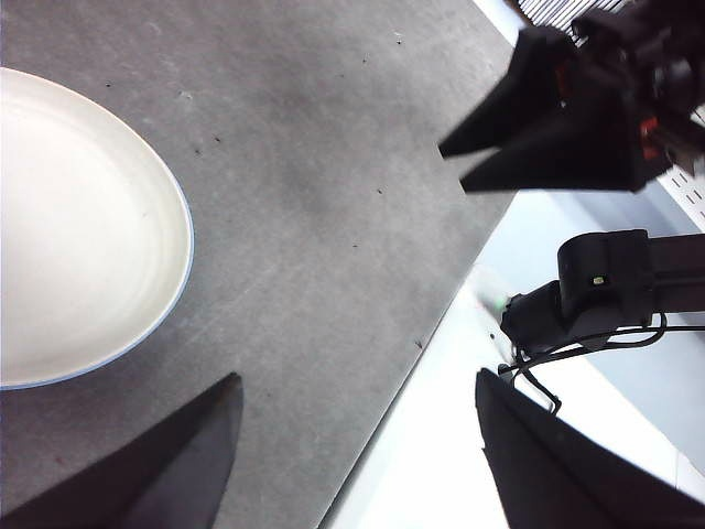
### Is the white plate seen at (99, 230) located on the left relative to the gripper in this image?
Yes

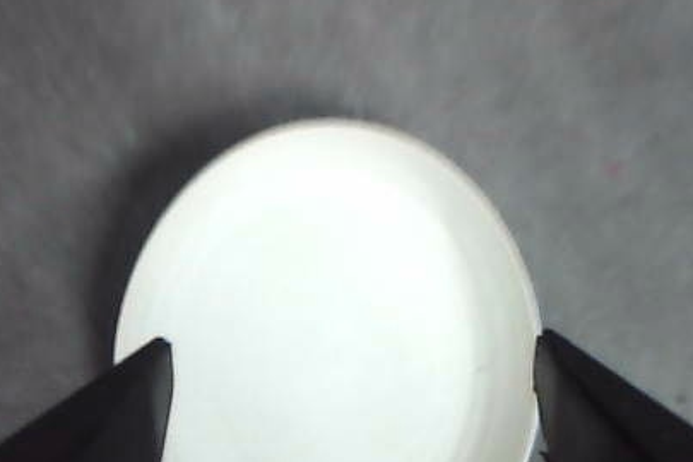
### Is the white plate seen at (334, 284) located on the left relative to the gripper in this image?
Yes

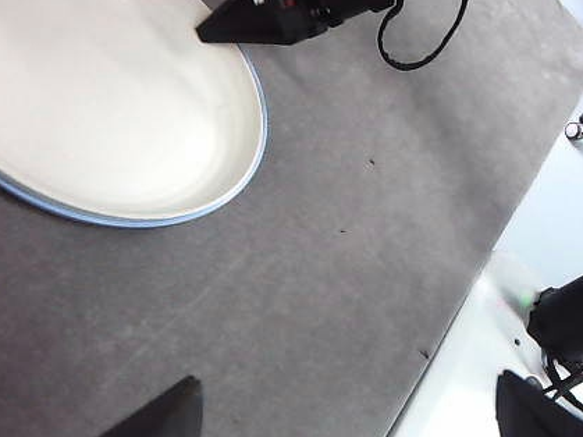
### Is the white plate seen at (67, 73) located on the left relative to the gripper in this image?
Yes

